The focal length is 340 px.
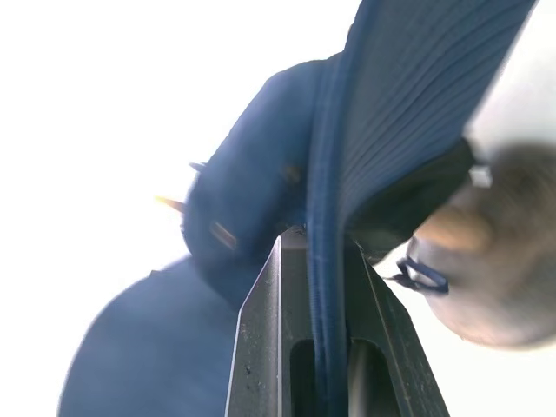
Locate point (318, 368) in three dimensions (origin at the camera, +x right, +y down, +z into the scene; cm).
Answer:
(0.7, 2.8, 6.0)

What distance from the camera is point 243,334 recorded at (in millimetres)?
64

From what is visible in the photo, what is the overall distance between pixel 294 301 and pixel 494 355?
266mm

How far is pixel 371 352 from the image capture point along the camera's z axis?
6.1 centimetres

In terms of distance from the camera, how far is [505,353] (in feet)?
0.817

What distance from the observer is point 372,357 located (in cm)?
6.1

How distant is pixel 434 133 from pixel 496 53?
0.116 ft

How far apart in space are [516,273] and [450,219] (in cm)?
5.8

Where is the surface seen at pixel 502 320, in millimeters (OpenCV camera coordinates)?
(167, 82, 252)

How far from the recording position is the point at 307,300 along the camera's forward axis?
0.066 meters

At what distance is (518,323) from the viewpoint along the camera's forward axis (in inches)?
9.52

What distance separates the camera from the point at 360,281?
0.233ft

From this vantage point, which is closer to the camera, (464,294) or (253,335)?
(253,335)

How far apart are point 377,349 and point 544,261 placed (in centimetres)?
23.5

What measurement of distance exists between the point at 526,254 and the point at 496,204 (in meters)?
0.049

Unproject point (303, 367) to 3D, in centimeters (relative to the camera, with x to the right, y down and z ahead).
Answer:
(0.5, 2.8, 6.0)

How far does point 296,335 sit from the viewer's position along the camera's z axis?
6.1 centimetres

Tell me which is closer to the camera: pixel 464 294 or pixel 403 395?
pixel 403 395

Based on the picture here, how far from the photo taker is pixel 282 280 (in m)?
0.069

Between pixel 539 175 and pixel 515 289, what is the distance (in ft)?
0.284

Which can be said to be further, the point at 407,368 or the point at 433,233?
the point at 433,233
